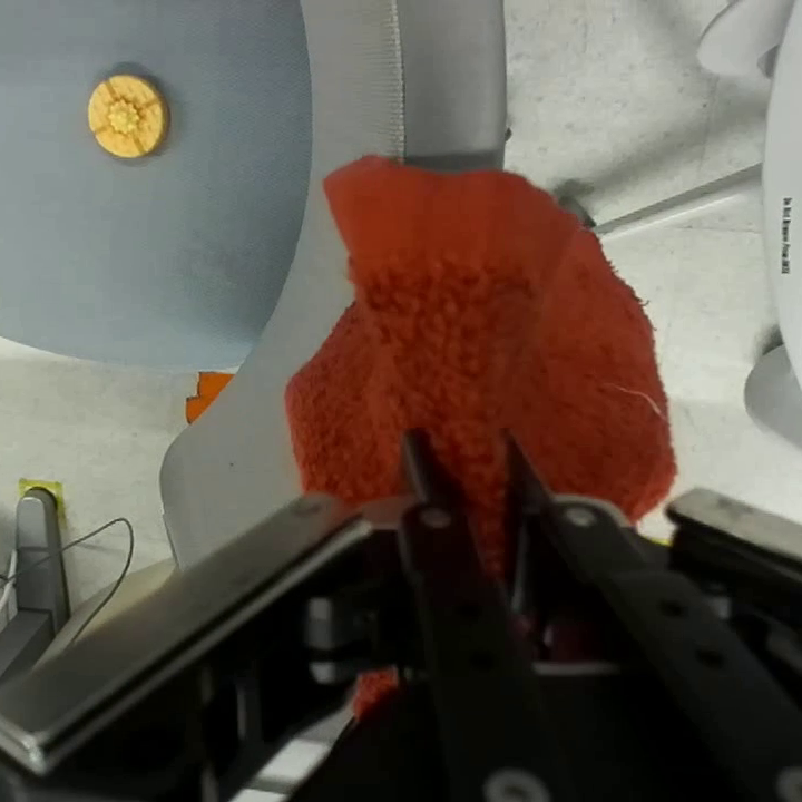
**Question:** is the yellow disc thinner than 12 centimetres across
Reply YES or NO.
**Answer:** YES

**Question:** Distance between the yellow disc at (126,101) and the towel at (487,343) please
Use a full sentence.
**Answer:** In the real scene, the yellow disc at (126,101) and the towel at (487,343) are separated by 66.0 centimetres, point to point.

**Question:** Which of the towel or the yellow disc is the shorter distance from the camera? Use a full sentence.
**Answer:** Of the two, the towel and the yellow disc, the one nearest the camera is the towel.

